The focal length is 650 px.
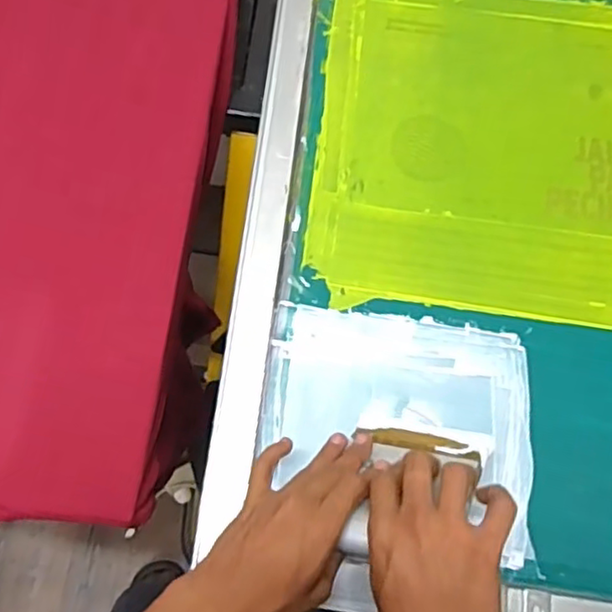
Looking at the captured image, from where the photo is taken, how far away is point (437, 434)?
20.64 inches

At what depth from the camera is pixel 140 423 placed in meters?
0.524

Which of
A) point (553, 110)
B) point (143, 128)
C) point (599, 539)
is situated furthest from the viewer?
point (553, 110)

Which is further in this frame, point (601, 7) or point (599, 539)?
point (601, 7)

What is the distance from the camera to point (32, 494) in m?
0.504

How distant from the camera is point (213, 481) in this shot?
496 millimetres

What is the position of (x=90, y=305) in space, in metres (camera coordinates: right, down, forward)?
(-0.194, -0.001, 0.550)

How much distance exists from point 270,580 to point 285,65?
46.5 cm

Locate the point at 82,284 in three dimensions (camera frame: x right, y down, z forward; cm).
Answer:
(-20.2, -1.9, 55.3)

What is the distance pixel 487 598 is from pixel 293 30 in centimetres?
52.4

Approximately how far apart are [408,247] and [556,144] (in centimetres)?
18.7

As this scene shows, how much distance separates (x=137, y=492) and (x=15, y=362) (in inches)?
6.13

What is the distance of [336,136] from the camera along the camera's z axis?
0.644 meters

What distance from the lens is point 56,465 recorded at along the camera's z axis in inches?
20.19

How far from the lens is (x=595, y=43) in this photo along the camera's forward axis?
705 mm

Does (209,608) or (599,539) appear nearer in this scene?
(209,608)

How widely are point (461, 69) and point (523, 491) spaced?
0.408 m

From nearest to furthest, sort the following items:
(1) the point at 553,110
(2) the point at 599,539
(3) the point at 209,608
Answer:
(3) the point at 209,608 → (2) the point at 599,539 → (1) the point at 553,110

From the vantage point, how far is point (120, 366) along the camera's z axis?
0.538 metres

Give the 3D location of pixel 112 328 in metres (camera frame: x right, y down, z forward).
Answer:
(-0.172, 0.020, 0.547)

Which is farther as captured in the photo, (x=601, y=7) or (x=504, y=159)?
(x=601, y=7)

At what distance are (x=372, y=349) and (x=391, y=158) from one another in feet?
0.632

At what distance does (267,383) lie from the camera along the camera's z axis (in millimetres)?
552
